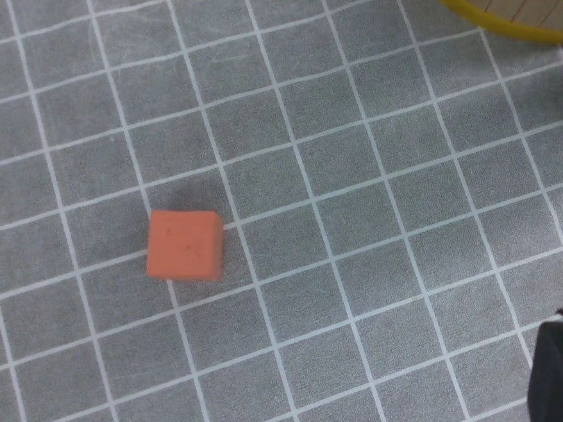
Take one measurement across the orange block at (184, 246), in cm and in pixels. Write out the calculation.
True span ≈ 3.7 cm
Edges: (184, 279), (185, 211)
Apparent span = √((185 - 184)² + (279 - 211)²) = 68 px
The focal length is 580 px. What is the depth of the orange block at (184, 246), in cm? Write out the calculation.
Depth = focal length · true span / apparent span = 580 · 3.7 / 68 = 31.6 cm
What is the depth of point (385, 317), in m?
0.348
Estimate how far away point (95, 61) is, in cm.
36.2
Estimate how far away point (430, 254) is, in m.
0.359
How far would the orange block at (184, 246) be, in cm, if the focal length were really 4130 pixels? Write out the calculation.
Depth = focal length · true span / apparent span = 4130 · 3.7 / 68 = 224.7 cm
